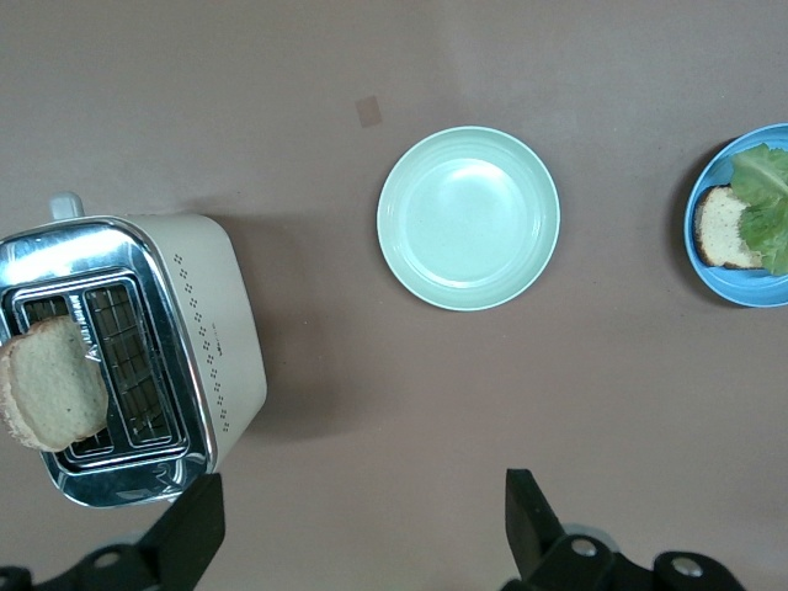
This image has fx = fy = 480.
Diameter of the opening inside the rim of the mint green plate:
0.185 meters
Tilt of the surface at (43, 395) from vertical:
13 degrees
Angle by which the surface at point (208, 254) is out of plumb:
1 degree
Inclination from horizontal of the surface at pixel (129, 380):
66 degrees
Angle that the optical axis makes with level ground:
80 degrees
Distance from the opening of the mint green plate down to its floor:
0.015 meters
